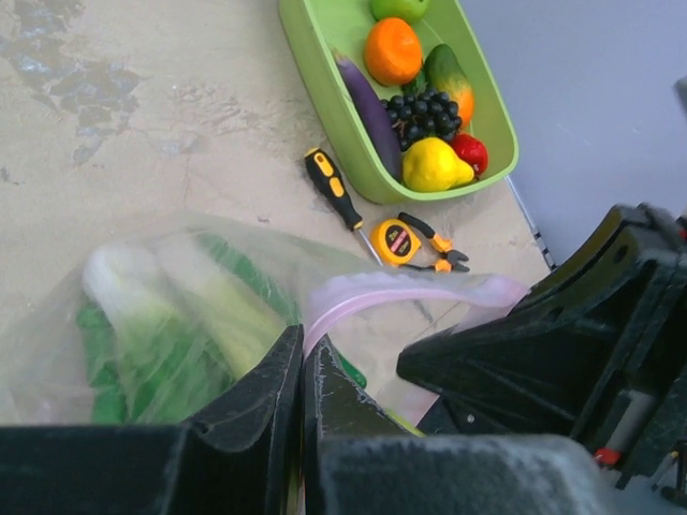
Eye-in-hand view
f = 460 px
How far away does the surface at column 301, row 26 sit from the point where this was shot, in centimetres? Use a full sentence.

In this image, the depth of the surface at column 301, row 26 is roughly 51.9 centimetres.

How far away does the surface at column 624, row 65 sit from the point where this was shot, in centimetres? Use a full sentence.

In this image, the depth of the surface at column 624, row 65 is roughly 63.4 centimetres.

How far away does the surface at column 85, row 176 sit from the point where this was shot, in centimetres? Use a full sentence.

In this image, the depth of the surface at column 85, row 176 is roughly 40.1 centimetres.

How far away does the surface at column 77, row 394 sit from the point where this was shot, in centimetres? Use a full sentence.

In this image, the depth of the surface at column 77, row 394 is roughly 35.8 centimetres.

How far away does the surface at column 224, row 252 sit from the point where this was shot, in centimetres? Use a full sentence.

In this image, the depth of the surface at column 224, row 252 is roughly 44.3 centimetres.

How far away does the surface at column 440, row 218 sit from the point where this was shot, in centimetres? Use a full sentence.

In this image, the depth of the surface at column 440, row 218 is roughly 63.9 centimetres.

